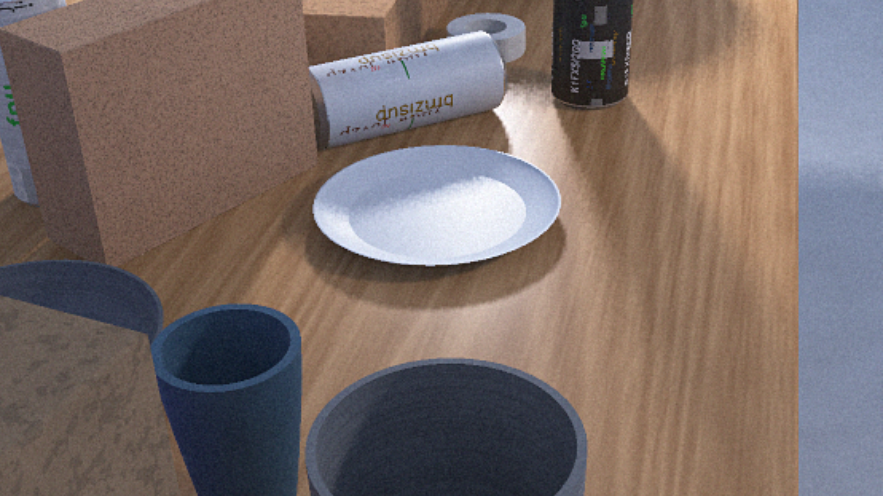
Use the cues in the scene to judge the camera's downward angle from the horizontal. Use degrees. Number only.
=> 31
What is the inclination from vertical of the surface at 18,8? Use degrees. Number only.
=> 1
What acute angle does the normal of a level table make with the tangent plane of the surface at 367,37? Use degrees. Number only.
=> 0
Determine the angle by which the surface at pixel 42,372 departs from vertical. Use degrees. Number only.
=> 90
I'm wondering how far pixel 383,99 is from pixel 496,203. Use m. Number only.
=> 0.112
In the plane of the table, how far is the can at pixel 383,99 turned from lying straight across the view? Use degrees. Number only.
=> 26
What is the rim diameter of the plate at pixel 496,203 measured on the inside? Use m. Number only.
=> 0.141
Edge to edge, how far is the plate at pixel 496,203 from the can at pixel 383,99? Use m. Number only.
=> 0.027
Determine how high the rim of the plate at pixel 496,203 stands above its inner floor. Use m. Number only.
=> 0.008
